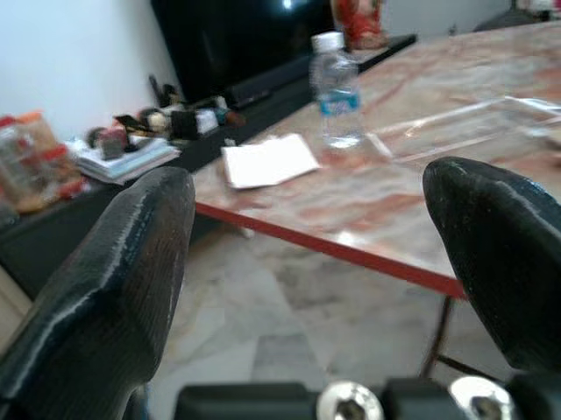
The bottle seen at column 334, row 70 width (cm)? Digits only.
5.8
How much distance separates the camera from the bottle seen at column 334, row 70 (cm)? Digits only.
44.5
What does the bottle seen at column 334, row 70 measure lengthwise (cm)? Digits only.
14.7
